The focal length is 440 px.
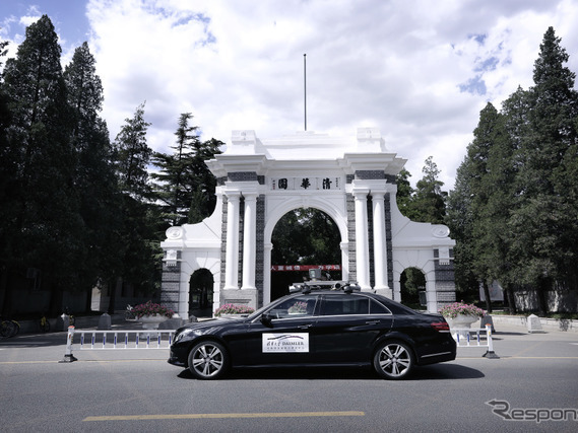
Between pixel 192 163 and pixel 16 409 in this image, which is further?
pixel 192 163

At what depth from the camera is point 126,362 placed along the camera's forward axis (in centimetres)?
977

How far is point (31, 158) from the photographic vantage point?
20.9 m

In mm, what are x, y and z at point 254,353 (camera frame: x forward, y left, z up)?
(7130, 564, -2246)

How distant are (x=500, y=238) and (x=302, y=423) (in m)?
25.1

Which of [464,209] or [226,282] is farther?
[464,209]

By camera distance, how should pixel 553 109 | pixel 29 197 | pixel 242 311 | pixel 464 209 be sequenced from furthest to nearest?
pixel 464 209
pixel 553 109
pixel 29 197
pixel 242 311

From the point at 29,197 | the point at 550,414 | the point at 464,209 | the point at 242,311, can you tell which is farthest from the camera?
the point at 464,209

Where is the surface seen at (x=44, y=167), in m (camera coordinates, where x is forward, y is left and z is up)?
(20.82, 11.65, 2.32)

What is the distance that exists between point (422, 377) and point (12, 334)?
17.8 metres

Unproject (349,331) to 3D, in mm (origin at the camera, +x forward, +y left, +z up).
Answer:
(7140, -1003, -1886)

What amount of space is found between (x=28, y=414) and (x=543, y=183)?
83.3ft

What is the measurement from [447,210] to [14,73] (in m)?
31.7

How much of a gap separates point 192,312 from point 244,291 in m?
16.5

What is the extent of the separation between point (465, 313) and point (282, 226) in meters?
22.0

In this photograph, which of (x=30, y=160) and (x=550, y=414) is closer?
(x=550, y=414)

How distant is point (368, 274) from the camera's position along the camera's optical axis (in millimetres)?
19314

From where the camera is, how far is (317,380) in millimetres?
7164

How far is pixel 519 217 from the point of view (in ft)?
73.5

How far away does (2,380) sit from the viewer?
7436 mm

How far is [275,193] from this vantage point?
2066cm

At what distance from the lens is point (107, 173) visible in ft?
90.4

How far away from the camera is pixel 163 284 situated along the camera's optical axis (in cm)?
2027
